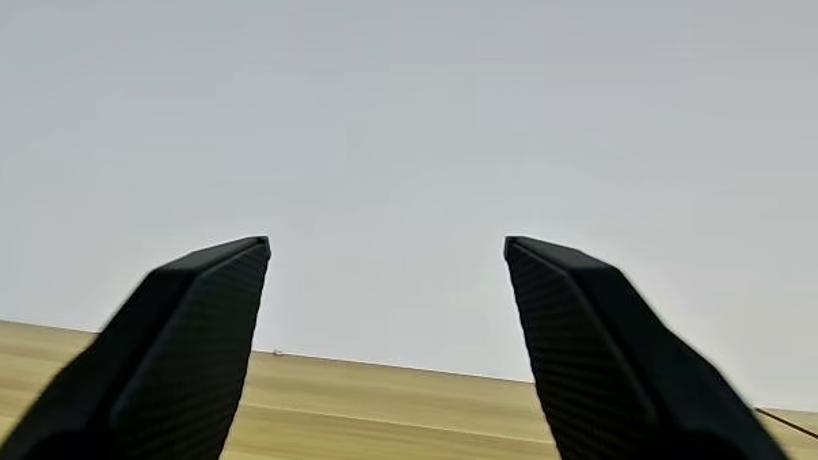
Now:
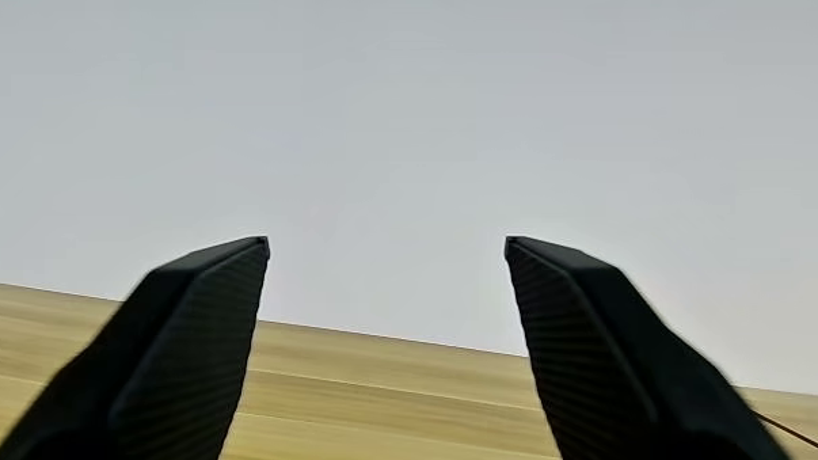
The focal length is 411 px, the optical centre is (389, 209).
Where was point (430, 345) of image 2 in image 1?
[432, 373]
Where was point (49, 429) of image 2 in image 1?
on the gripper
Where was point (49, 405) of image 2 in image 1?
on the gripper
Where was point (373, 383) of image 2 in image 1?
[374, 416]
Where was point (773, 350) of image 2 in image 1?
out of view
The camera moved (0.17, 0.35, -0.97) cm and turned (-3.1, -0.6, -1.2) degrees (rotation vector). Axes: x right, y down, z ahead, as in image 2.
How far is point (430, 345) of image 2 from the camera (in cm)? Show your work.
Same point in image 1: (432, 373)
Lens distortion: small
Corrected for the turn = (432, 373) rotated by (3.1, 0.6, 1.2) degrees = (432, 349)
Shift in y = 349 − 345 = 4 px, too small to triangulate
Depth ≈ 75.0 cm
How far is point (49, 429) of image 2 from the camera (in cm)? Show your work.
Same point in image 1: it moves with the camera, so can't triangulate
Depth ≈ 4.7 cm
